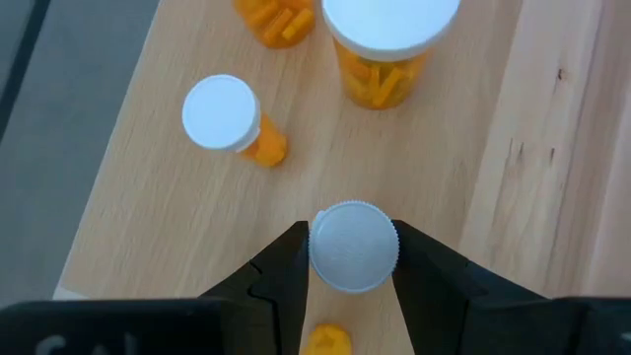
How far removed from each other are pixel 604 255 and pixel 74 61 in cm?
178.9

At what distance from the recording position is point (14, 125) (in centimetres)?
136.2

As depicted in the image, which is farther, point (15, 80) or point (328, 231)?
point (15, 80)

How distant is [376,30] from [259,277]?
0.263ft

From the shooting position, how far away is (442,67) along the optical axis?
0.16 metres

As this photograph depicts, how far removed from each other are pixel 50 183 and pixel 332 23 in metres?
1.64

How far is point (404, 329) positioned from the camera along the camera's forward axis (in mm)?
148

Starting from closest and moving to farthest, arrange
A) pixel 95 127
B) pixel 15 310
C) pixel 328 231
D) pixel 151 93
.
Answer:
1. pixel 15 310
2. pixel 328 231
3. pixel 151 93
4. pixel 95 127

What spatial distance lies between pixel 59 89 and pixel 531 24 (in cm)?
169.9

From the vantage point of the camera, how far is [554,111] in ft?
0.96

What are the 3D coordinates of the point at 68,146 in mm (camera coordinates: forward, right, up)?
(1317, -1043, 142)

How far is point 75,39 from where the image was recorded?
1.37m

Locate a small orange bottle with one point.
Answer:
(352, 247)

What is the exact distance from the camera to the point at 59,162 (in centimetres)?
131.4

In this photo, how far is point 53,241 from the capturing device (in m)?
1.28

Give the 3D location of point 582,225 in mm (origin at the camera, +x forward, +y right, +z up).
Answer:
(278, 232, -39)

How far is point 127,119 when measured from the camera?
0.578ft

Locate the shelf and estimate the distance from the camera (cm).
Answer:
(444, 177), 15.4 cm

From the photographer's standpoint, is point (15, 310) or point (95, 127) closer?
point (15, 310)
